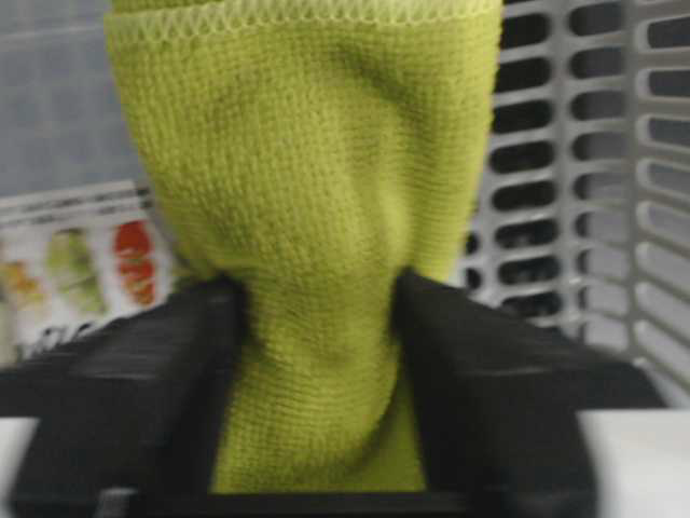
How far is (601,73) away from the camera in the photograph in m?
0.23

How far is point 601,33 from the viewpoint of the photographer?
0.740 ft

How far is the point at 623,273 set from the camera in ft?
0.85

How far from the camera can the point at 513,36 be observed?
0.746ft

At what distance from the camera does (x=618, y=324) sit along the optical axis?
0.27 m

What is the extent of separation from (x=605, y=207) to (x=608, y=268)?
0.03 m

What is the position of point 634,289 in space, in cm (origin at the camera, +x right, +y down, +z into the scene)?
(11.3, 1.3, 25.5)

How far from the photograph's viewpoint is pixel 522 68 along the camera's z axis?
0.755ft

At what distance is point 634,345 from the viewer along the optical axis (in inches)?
10.11

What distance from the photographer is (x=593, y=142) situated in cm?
23.9

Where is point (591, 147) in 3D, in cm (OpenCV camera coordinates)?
(9.1, -3.8, 24.0)

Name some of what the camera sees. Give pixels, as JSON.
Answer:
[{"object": "cloth", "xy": [312, 216]}, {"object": "printed label", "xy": [74, 270]}]
